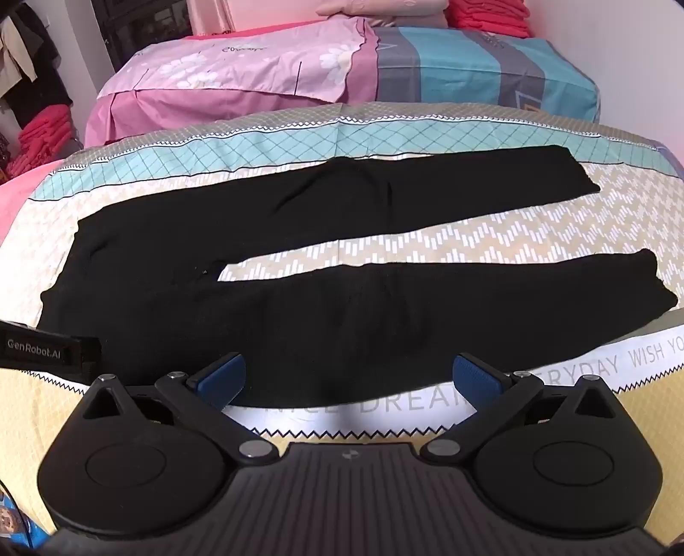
direct distance the patterned bedsheet located at <470, 231>–point <298, 62> (metres) ... 0.720
point <537, 137> camera range (metres) ... 0.390
line length point <255, 204> to point <466, 340> (metres) ... 0.278
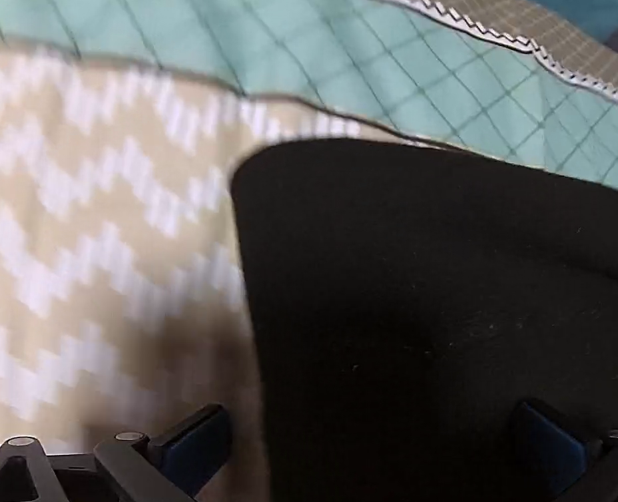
direct distance point <545, 144>–point <566, 83> (metres) ... 0.069
point <545, 144> camera range (metres) ... 0.249
line length point <113, 244> to point <129, 103> (metres) ... 0.060
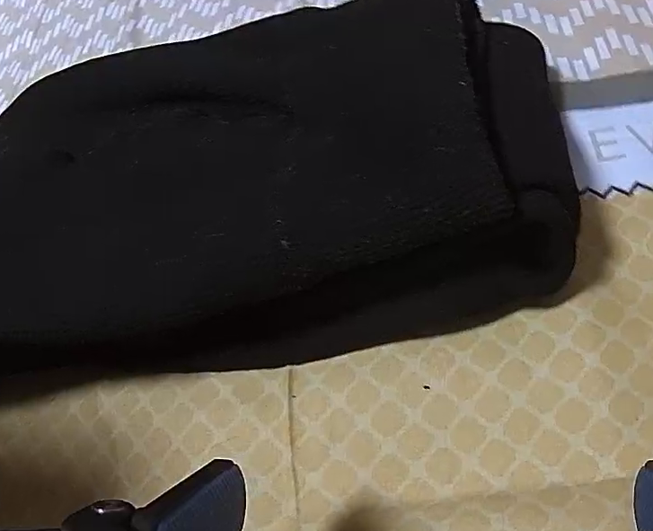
direct distance point <364, 387>–point <219, 376> (metres) ... 0.050
point <311, 452> camera range (metres) ... 0.200
line length point <569, 385> to point <372, 328> (metres) ... 0.064
